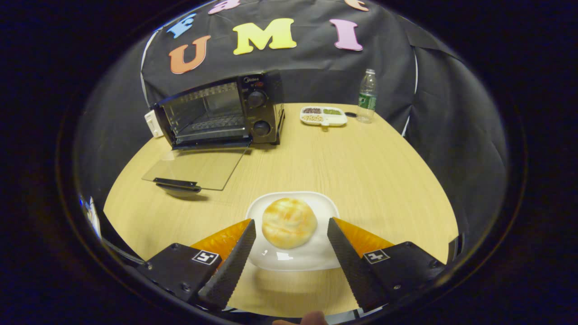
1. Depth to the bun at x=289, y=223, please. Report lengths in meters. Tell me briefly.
From the viewpoint of this photo, the bun at x=289, y=223 is 0.159 meters away.
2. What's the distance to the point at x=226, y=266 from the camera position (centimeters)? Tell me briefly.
From the viewpoint of this photo, the point at x=226, y=266 is 6.1 centimeters away.
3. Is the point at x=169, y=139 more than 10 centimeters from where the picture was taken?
yes
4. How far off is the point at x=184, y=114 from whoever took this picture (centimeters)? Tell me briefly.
Along the camera's viewing axis, the point at x=184, y=114 is 33.9 centimeters out.
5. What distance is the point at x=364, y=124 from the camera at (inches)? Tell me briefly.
From where the picture was taken, the point at x=364, y=124 is about 16.0 inches away.
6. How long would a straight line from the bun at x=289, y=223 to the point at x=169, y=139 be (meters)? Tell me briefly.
Measured point to point, the bun at x=289, y=223 and the point at x=169, y=139 are 0.425 meters apart.
